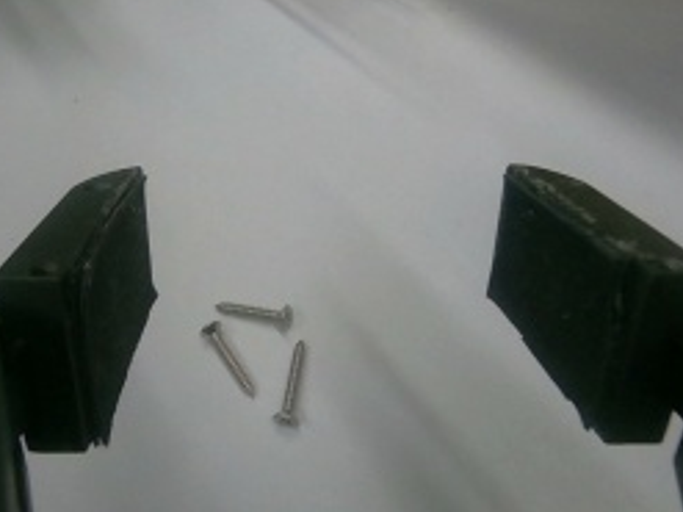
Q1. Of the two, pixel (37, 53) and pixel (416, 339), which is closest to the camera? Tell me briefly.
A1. Pixel (416, 339), by the look of it.

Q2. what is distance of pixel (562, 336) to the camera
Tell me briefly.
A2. Close to 0.093 m.

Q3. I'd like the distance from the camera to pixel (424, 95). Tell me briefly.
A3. Its depth is about 0.217 m.

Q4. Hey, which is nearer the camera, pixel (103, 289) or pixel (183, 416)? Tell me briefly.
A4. pixel (103, 289)

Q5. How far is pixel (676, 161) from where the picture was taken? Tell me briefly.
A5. Estimated at 0.184 m.

